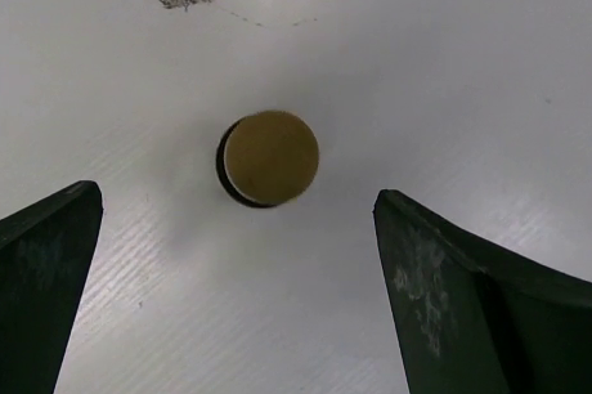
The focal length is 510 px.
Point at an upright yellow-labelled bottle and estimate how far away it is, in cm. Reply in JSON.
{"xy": [269, 159], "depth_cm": 14.8}
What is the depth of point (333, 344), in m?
0.293
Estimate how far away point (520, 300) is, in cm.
6.9
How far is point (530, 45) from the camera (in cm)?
31.2
